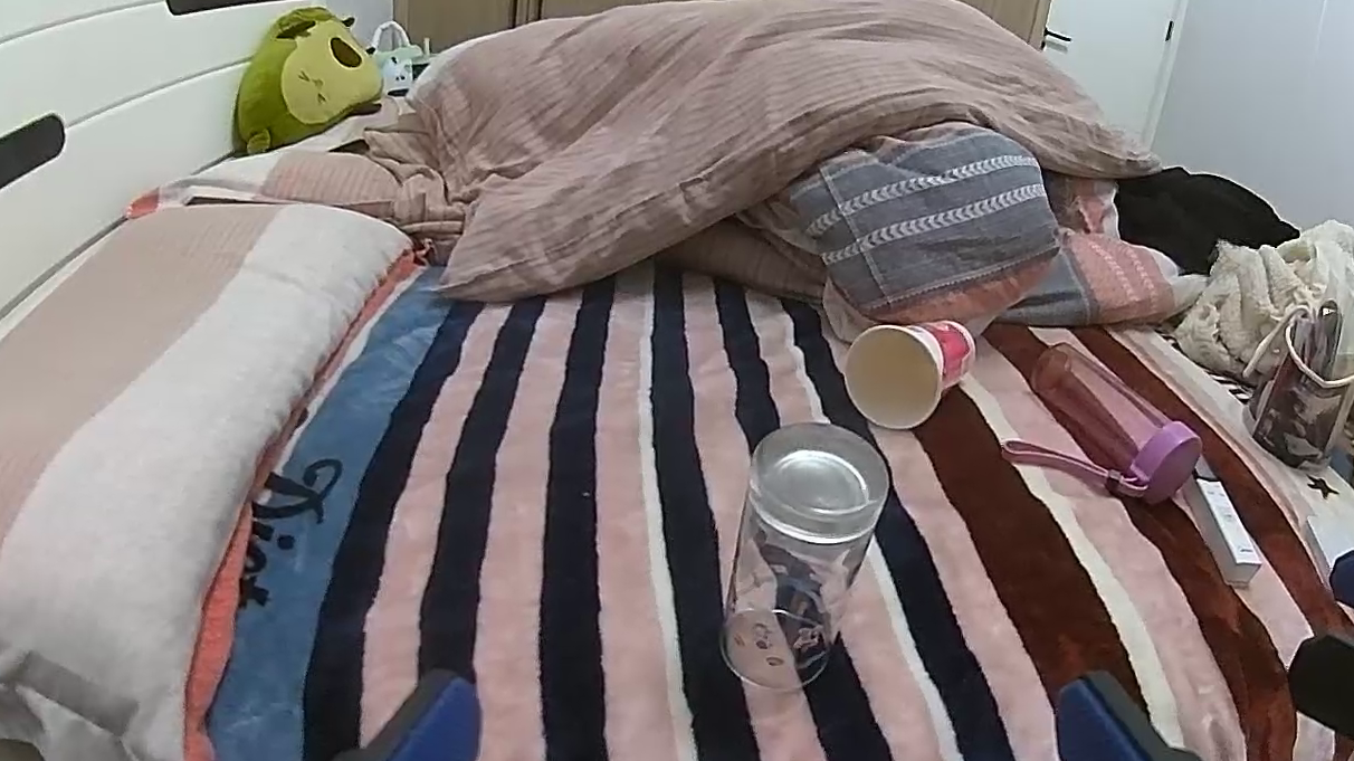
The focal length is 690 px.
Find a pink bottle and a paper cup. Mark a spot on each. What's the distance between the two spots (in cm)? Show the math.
Pink bottle: pixel (1108, 419), depth ≈ 55.0 cm
Paper cup: pixel (904, 371), depth ≈ 51.5 cm
Offset across the image ≈ 19.7 cm
Depth offset = 55.0 - 51.5 = 3.5 cm
Straight-line distance = √(offset across the image² + depth offset²) = √(19.7² + 3.5²) = 20.0 cm
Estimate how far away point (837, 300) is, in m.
0.673
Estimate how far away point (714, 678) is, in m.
0.346
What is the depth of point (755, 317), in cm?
69.2
